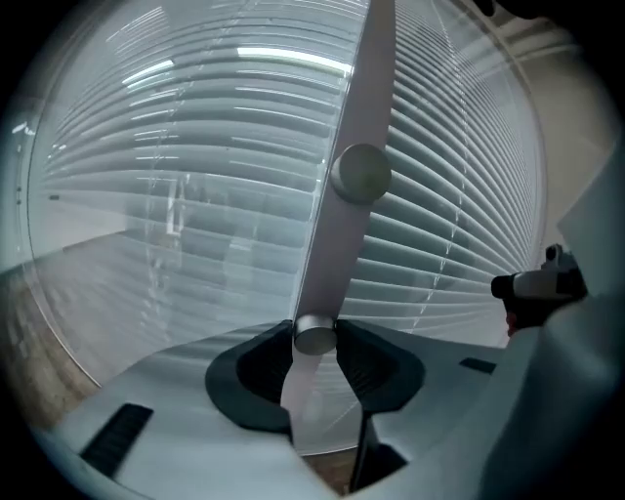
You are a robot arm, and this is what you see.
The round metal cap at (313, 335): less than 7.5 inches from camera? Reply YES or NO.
YES
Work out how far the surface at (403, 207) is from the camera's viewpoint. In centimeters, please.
13.2 centimeters
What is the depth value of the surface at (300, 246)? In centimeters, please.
13.8 centimeters
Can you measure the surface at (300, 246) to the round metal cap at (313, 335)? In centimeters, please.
7.7 centimeters
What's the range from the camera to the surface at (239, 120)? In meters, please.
0.090 meters
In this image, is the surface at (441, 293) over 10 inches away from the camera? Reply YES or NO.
NO
